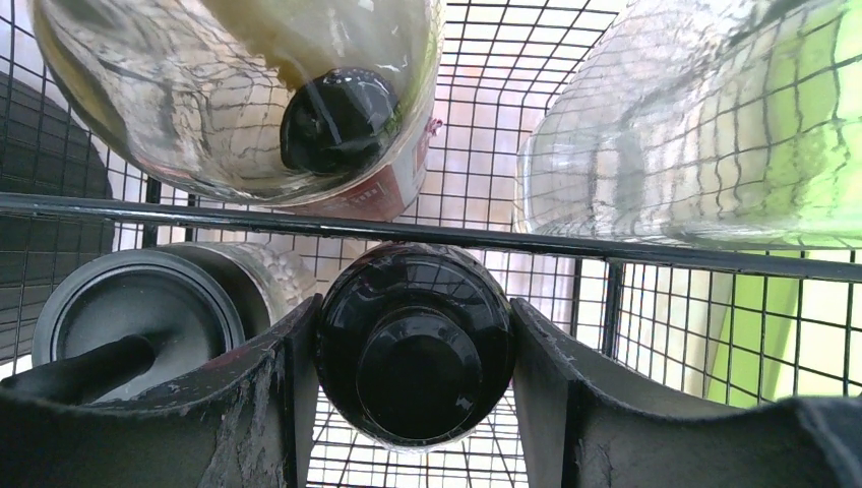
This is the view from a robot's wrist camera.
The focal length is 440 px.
Q1. If the small dark bottle at pixel <414, 358> is dragged toward the black lid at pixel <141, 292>, which side of the small dark bottle at pixel <414, 358> trails, right or left?
1. right 2. left
A1. 1

Q2. With the origin at the black lid and x increasing to the right in the image, is the small dark bottle at pixel <414, 358>'s x coordinate positive or negative?
1. positive 2. negative
A2. 1

